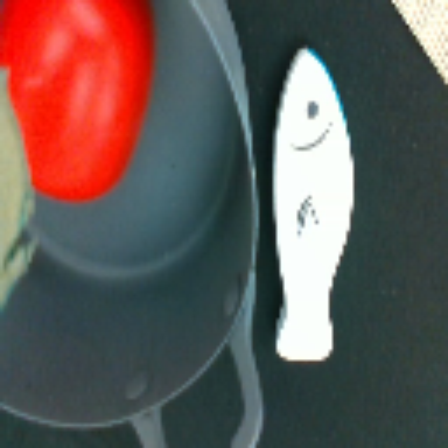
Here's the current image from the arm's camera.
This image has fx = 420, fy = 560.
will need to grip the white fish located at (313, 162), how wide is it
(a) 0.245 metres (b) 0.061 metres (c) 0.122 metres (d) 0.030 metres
d
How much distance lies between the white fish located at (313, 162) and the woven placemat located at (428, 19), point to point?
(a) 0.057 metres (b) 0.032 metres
a
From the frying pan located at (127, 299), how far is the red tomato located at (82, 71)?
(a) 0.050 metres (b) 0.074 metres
b
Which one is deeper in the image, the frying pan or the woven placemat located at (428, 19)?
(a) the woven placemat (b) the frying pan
b
